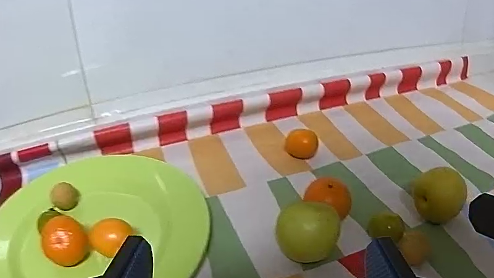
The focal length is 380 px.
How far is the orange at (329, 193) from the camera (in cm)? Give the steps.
Physical size ≈ 4.0 cm
Edge pixels: (309, 184), (351, 204)
Apparent size = √((351 − 309)² + (204 − 184)²) = 47 px
Depth = focal length × physical size / apparent size = 380 × 4.0 / 47 = 32.3 cm
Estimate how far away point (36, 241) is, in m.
0.297
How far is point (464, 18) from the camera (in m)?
0.553
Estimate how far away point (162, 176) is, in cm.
35.9
